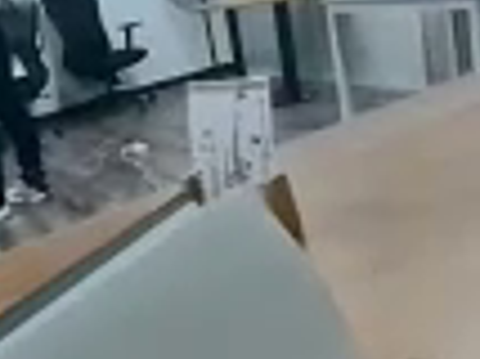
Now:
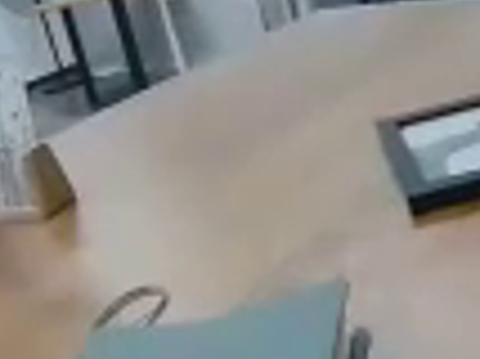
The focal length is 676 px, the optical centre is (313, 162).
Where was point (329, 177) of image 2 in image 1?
out of view
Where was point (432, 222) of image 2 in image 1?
out of view
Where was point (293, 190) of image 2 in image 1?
out of view
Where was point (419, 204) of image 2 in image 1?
out of view
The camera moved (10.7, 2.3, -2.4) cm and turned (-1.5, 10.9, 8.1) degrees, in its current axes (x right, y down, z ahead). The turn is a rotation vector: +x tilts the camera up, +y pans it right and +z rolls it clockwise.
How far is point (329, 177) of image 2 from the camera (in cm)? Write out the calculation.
Same point in image 1: out of view, so can't triangulate
Depth by eye ≈ 51.3 cm
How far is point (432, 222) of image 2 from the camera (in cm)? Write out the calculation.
Same point in image 1: out of view, so can't triangulate
Depth by eye ≈ 41.4 cm
